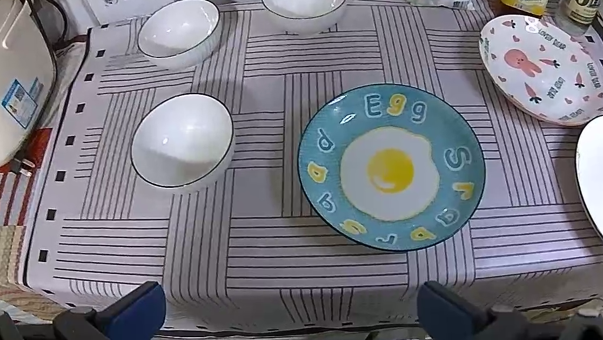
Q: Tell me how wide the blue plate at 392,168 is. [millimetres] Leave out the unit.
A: 202
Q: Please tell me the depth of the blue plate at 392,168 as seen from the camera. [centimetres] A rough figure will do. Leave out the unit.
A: 44
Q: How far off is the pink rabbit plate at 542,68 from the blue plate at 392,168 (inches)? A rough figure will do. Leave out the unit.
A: 11
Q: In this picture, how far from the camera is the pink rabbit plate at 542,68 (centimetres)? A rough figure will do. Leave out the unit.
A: 46
